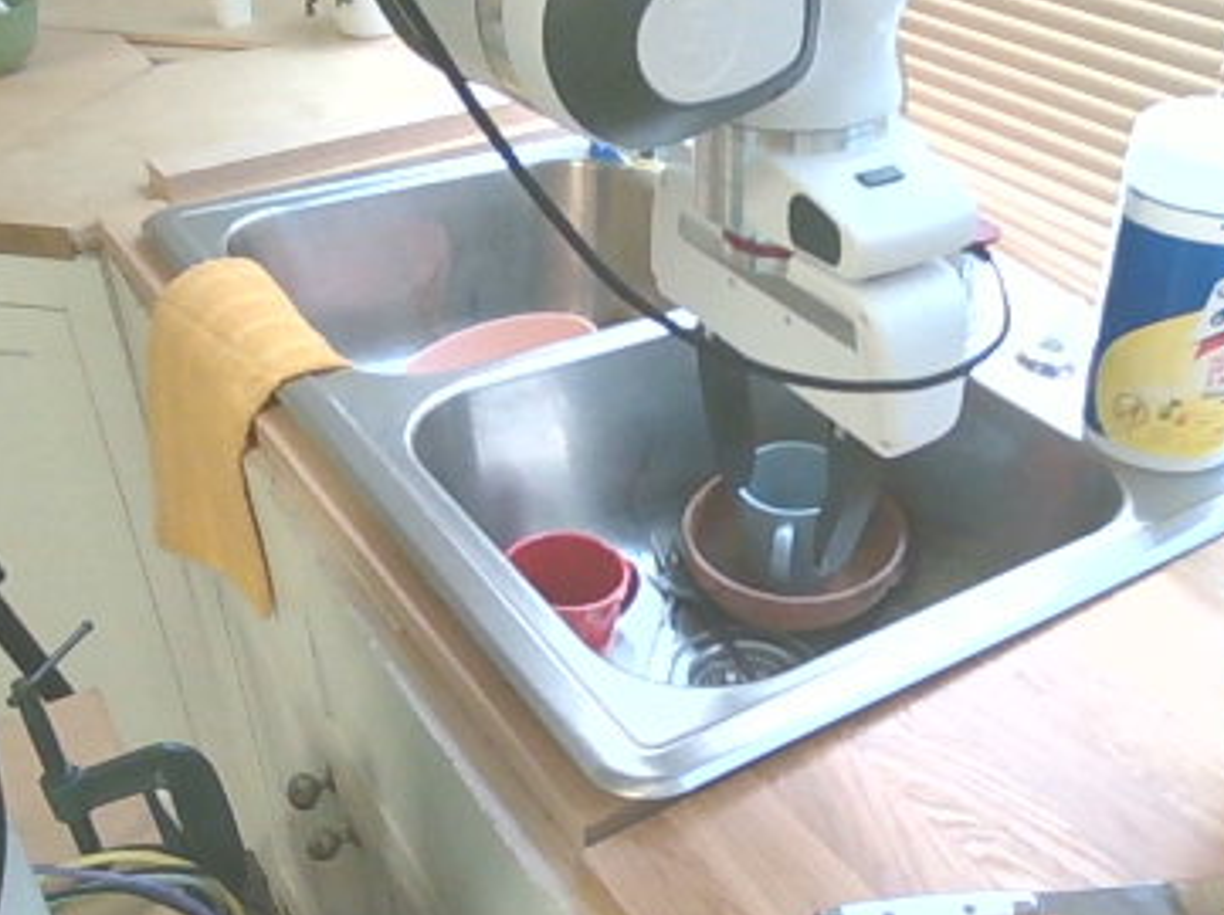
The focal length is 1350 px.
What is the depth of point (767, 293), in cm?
59.9
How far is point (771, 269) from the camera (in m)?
0.59
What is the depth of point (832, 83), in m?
0.52
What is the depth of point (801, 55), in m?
0.48
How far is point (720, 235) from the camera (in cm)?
62.3
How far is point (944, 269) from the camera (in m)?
0.54
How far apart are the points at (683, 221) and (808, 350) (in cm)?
11.0
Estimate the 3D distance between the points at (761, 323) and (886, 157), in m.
0.10
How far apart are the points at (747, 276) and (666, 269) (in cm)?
7.7
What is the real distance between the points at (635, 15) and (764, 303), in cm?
18.7
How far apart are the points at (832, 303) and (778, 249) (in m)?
0.03
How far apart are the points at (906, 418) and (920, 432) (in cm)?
1.1
